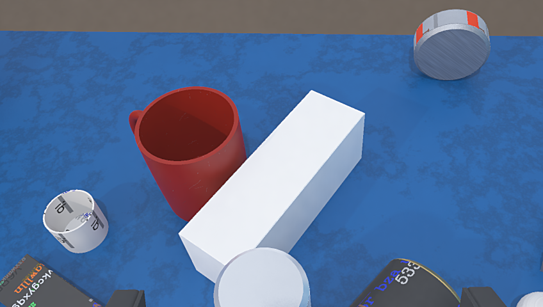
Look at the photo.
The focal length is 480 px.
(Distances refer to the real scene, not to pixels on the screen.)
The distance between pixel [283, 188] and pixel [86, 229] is 20.3cm.
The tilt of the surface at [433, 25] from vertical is 53 deg.
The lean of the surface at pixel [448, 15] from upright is 76 deg.
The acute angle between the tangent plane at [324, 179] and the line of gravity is 0 deg.
